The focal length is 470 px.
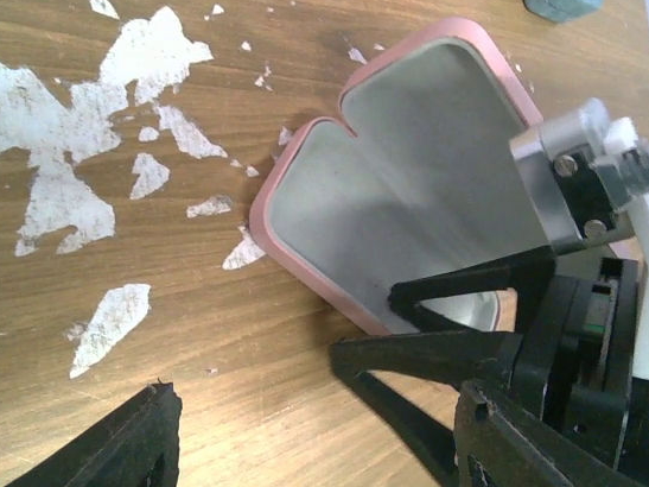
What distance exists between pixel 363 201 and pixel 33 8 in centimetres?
15.3

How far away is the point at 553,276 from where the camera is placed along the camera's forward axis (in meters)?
0.188

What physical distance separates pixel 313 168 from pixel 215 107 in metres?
0.052

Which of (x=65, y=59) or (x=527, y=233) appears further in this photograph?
(x=527, y=233)

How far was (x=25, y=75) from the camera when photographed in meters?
0.147

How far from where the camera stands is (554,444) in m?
0.066

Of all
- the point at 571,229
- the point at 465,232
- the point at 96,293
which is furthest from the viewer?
the point at 465,232

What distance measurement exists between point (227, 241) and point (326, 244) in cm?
5.0

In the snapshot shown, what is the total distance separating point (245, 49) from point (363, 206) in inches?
3.58

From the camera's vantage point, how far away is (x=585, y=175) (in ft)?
0.415

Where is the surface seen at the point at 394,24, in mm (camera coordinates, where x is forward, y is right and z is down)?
(266, 40, -125)

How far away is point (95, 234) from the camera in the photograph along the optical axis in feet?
0.511

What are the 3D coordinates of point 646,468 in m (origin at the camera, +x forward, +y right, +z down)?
(0.133, 0.091, 0.064)

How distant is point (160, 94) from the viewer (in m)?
0.175

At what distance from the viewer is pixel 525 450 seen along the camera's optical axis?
0.069 metres

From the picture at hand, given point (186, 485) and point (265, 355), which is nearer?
point (186, 485)

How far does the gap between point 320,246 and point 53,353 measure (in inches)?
4.52

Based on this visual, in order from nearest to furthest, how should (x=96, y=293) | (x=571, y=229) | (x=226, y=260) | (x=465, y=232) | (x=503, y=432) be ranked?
(x=503, y=432)
(x=571, y=229)
(x=96, y=293)
(x=226, y=260)
(x=465, y=232)

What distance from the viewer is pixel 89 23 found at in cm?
16.1

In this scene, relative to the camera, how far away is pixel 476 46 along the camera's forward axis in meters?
0.160

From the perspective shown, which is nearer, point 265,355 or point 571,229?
point 571,229

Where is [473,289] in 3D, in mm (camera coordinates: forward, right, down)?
(206, 66, 20)

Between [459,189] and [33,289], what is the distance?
18.2 cm
